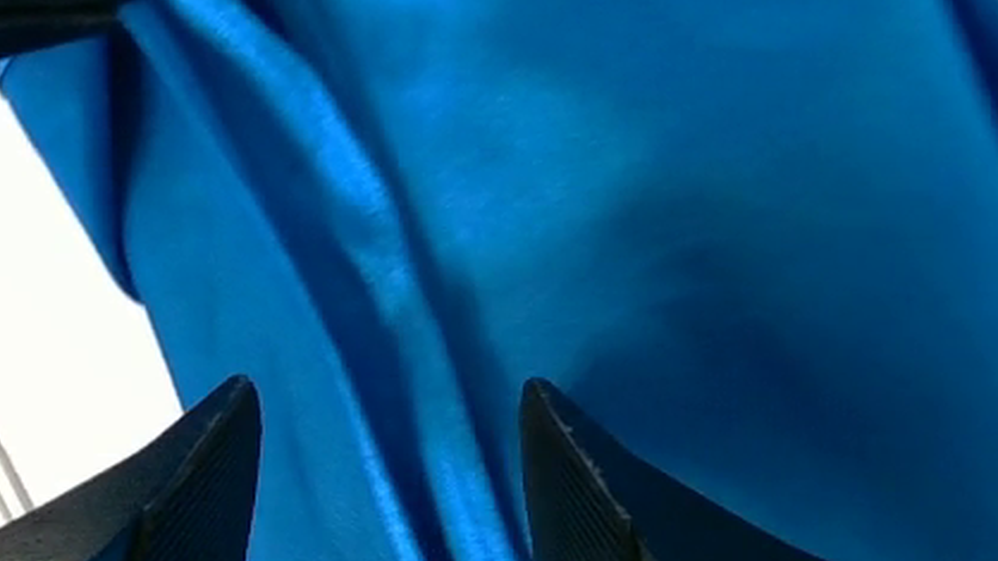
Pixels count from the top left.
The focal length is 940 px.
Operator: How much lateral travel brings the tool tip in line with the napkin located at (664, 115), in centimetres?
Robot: I need to move sideways to line up with the napkin located at (664, 115), and the move is 4 centimetres to the right.
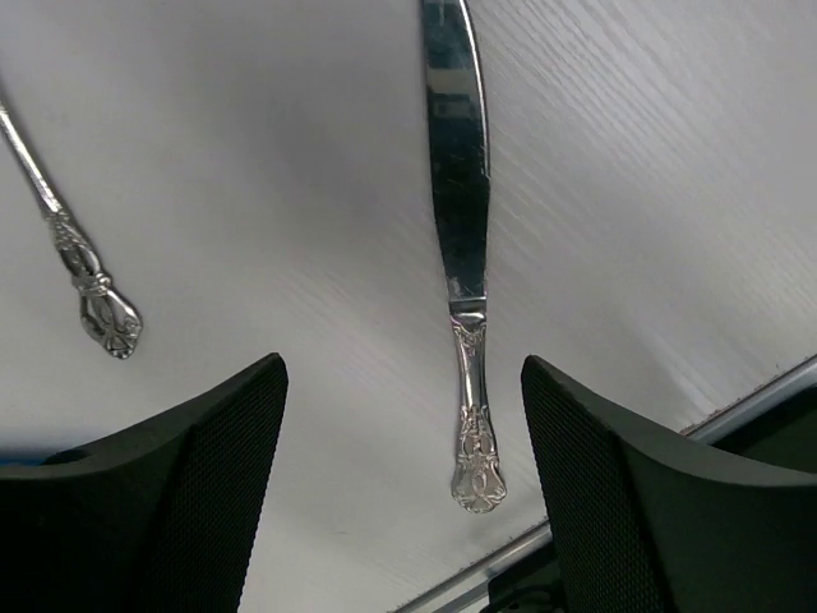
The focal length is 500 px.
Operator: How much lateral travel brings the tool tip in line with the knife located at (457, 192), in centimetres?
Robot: I need to move sideways to line up with the knife located at (457, 192), and the move is 2 centimetres to the right.
